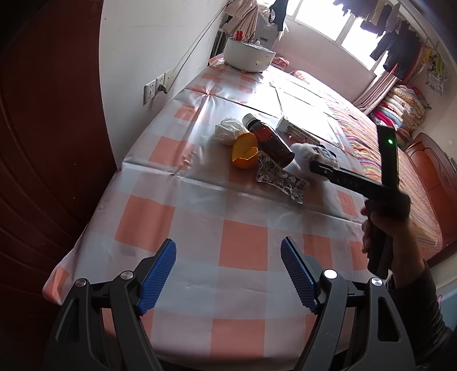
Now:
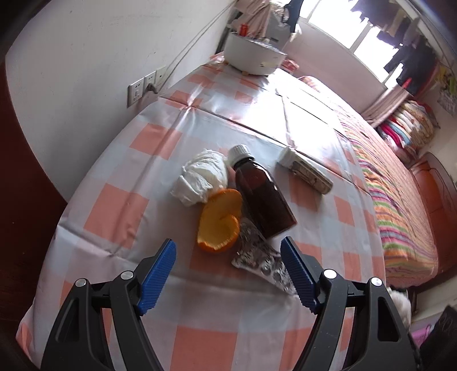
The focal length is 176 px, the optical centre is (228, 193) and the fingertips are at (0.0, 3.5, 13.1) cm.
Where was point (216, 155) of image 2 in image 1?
[236, 119]
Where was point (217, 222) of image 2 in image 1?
[243, 153]
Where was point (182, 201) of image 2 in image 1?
[221, 138]
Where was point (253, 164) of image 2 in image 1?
[261, 123]
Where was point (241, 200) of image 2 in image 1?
[256, 142]
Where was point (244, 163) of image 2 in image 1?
[254, 123]
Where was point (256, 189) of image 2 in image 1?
[265, 139]
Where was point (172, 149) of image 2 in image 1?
[204, 119]
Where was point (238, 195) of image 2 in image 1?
[255, 137]
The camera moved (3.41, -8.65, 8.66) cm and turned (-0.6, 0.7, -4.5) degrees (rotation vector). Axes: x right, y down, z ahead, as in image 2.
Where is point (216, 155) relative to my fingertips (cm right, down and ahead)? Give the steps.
In image 1: (236, 119)
Lens distortion: too large to triangulate
Depth by eye ≈ 19.3 cm
Right of the camera = (x - centre x) · depth / focal length = (216 - 228) · 19.3 / 176 = -1.3 cm
Down from the camera = (y - centre y) · depth / focal length = (155 - 193) · 19.3 / 176 = -4.2 cm
From the fingertips = (right, down, depth) - fingertips = (-1.3, -4.2, 19.3) - (0.0, 3.5, 13.1) = (-1.3, -7.7, 6.2) cm
Between the fingers? no
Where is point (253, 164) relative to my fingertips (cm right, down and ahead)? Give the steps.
In image 1: (261, 123)
Lens distortion: too large to triangulate
Depth by eye ≈ 19.2 cm
Right of the camera ≈ 2.8 cm
Down from the camera ≈ -3.3 cm
From the fingertips = (right, down, depth) - fingertips = (2.8, -3.3, 19.2) - (0.0, 3.5, 13.1) = (2.8, -6.8, 6.1) cm
Between the fingers? no
